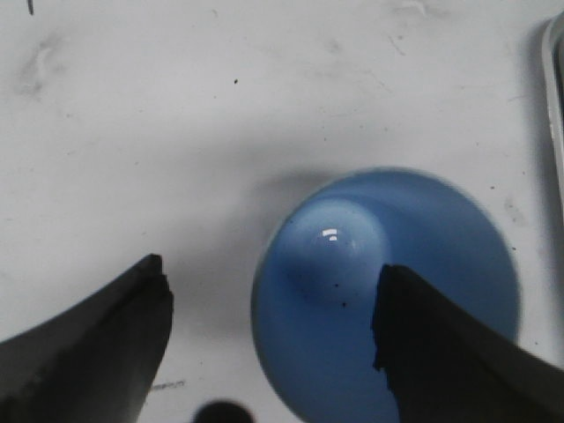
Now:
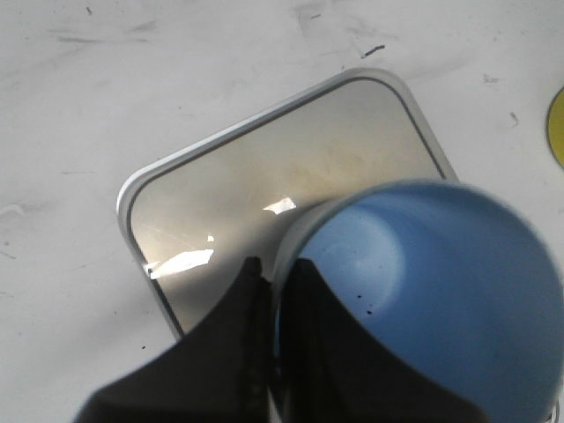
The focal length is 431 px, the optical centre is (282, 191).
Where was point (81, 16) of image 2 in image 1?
out of view
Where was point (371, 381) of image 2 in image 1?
on the gripper
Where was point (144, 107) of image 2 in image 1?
out of view
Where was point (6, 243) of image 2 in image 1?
[400, 39]
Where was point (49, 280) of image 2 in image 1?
[427, 91]
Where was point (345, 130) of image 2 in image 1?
out of view
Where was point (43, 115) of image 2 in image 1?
out of view
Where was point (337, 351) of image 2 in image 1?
on the gripper
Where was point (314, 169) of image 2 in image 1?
out of view
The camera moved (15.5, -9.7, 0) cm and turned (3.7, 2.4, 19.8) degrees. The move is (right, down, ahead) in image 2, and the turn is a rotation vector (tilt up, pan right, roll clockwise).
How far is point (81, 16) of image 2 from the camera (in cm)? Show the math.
Same point in image 1: out of view, so can't triangulate
Depth ≈ 22.5 cm
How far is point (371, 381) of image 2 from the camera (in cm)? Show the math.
Same point in image 1: it moves with the camera, so can't triangulate
Depth ≈ 6.6 cm
